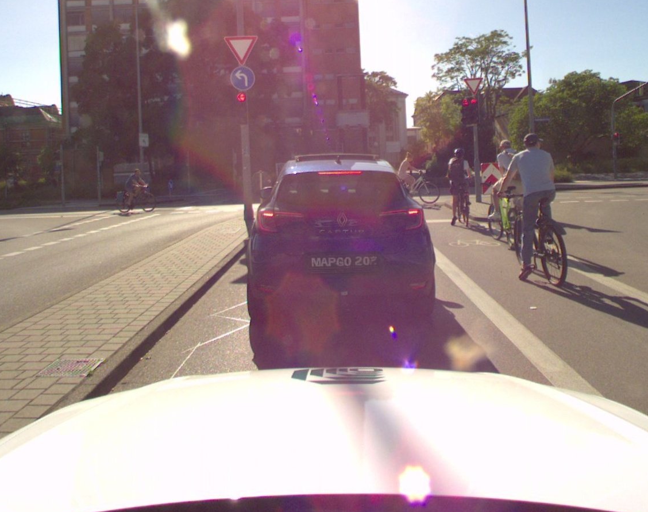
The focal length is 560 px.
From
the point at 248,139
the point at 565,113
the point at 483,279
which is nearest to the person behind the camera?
the point at 483,279

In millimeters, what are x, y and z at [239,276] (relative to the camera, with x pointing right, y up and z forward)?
(-1135, -238, 7608)

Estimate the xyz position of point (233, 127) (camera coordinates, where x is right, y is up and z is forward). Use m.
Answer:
(-8.68, 12.12, 52.02)

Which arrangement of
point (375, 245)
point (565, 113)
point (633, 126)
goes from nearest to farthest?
point (375, 245), point (565, 113), point (633, 126)

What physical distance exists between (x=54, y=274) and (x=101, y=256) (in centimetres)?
154

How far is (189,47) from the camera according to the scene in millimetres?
48487

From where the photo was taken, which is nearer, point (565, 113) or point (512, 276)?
point (512, 276)

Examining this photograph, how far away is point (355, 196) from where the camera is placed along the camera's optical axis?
5006 millimetres

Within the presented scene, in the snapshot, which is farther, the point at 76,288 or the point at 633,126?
the point at 633,126

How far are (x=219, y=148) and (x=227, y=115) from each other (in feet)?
13.3

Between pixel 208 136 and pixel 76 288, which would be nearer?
pixel 76 288

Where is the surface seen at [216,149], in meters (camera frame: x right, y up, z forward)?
(-9.81, 9.65, 50.04)

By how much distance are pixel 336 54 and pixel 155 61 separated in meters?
34.4

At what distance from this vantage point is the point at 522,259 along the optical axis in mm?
6947

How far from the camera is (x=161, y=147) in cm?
5047

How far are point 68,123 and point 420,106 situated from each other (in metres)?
50.1

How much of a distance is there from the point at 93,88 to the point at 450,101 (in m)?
43.0

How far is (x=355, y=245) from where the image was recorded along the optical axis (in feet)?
16.4

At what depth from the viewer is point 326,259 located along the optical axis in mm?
5106

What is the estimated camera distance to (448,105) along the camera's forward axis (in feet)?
249

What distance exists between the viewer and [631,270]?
745 centimetres

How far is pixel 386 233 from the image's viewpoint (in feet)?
16.6

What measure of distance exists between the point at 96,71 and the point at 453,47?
131ft
